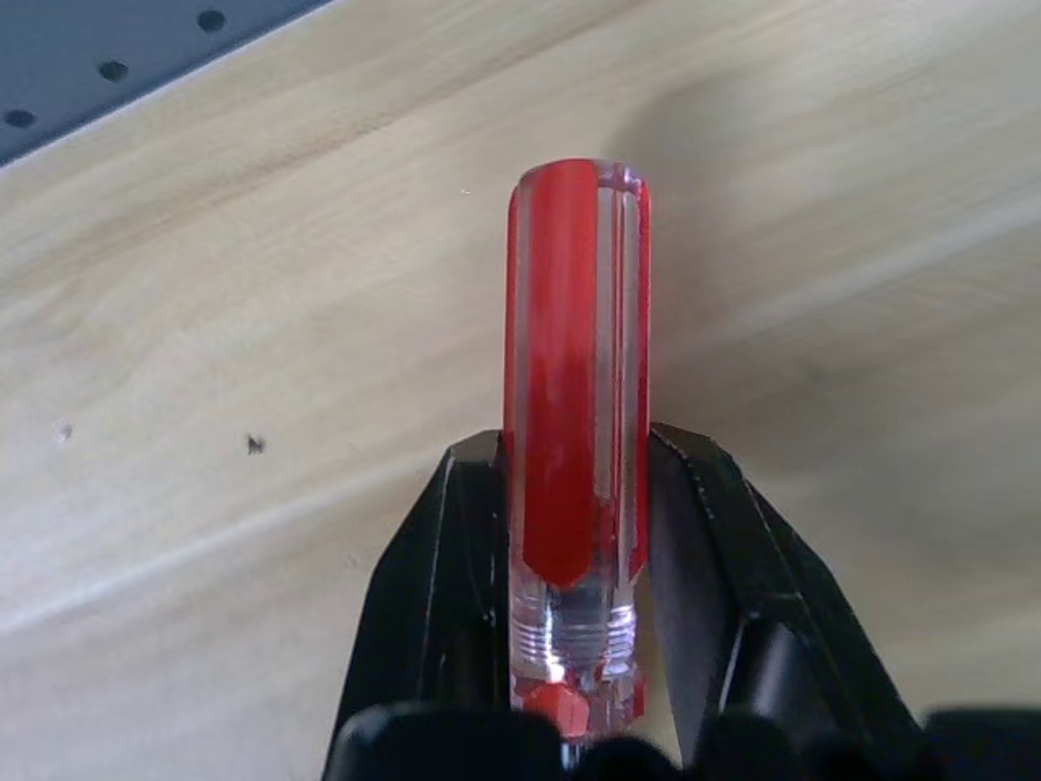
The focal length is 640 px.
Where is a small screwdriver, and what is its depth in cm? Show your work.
Location: (574, 431)
Opposite edges: (576, 158), (576, 741)
Size in pixels = 741 - 158 = 583 px
Actual size ≈ 8.9 cm
Depth = focal length * actual size / size in pixels = 640 * 8.9 / 583 = 9.8 cm
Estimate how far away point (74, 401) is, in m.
0.148
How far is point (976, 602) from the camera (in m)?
0.100
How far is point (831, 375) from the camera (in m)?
0.110
